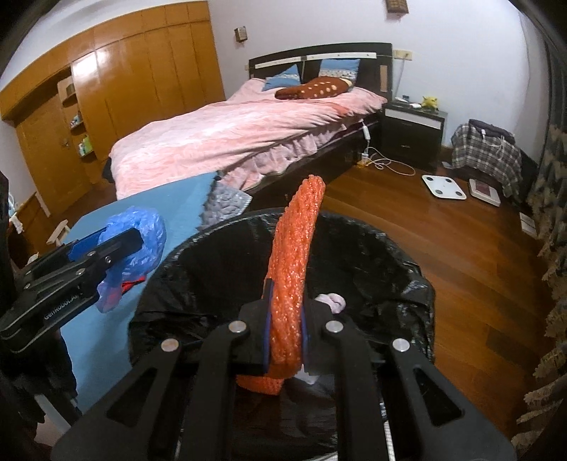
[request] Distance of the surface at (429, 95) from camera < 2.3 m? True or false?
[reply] True.
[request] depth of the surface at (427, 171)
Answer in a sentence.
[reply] It's about 1.36 m away.
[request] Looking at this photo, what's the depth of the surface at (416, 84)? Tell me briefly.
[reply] Somewhere near 1.25 m.
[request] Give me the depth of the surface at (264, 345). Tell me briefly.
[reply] Depth: 0.07 m.
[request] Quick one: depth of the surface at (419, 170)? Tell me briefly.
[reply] Roughly 1.40 m from the viewpoint.
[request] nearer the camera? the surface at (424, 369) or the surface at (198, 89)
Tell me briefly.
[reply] Looks like the surface at (424, 369).
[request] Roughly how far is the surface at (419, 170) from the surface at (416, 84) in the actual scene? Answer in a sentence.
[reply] That's roughly 0.78 m.
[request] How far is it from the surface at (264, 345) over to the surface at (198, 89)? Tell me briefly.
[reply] Roughly 3.77 m in a straight line.
